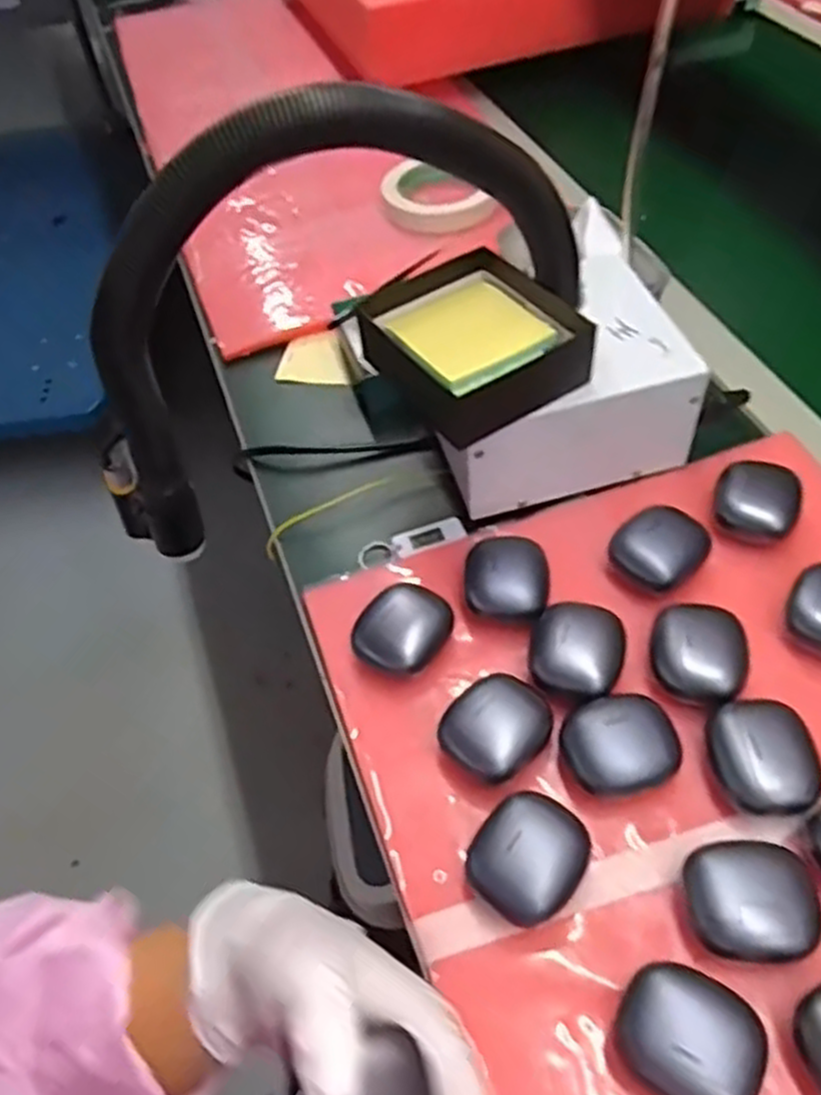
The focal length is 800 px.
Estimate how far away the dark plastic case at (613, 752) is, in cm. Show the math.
Edge pixels: (559, 745), (680, 745)
Actual size ≈ 6.2 cm
Apparent size = 680 − 559 = 121 px
Depth = focal length × actual size ÷ apparent size = 800 × 6.2 ÷ 121 = 41.0 cm
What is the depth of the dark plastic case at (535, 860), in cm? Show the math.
Edge pixels: (566, 809), (490, 906)
Actual size ≈ 5.9 cm
Apparent size = √((566 − 490)² + (906 − 809)²) = 123 px
Depth = focal length × actual size ÷ apparent size = 800 × 5.9 ÷ 123 = 38.4 cm
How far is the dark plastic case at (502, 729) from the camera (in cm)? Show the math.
Edge pixels: (534, 690), (458, 765)
Actual size ≈ 5.6 cm
Apparent size = √((534 − 458)² + (765 − 690)²) = 107 px
Depth = focal length × actual size ÷ apparent size = 800 × 5.6 ÷ 107 = 41.9 cm
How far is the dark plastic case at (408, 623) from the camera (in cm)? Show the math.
Edge pixels: (429, 590), (376, 669)
Actual size ≈ 5.5 cm
Apparent size = √((429 − 376)² + (669 − 590)²) = 95 px
Depth = focal length × actual size ÷ apparent size = 800 × 5.5 ÷ 95 = 46.3 cm
